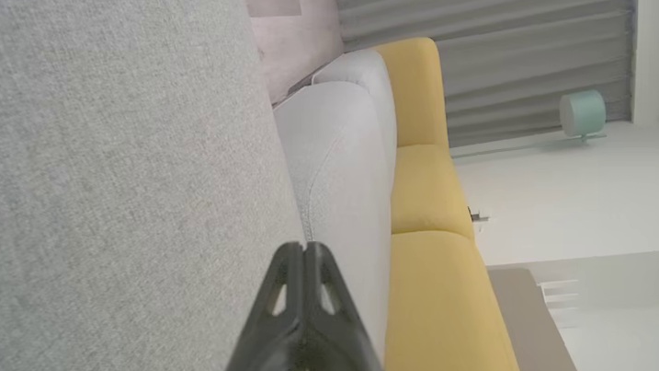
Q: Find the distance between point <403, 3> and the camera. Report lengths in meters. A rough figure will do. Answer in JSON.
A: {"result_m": 3.5}
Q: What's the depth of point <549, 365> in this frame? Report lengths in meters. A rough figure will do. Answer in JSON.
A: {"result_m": 1.4}
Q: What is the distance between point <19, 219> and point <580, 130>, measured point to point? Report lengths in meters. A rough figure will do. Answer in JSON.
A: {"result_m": 3.4}
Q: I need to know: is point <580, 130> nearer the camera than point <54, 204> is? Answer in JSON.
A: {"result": false}
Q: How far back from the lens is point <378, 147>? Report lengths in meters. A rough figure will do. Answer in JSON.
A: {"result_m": 1.4}
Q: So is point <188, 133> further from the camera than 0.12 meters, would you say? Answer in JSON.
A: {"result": true}
